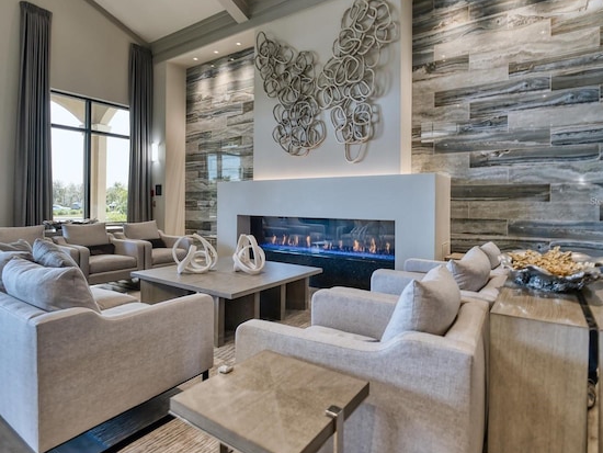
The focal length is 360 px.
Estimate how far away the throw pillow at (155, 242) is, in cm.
574.6
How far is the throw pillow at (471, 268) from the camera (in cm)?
213.9
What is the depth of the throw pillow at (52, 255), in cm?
216.6
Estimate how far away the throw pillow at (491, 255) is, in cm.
285.9
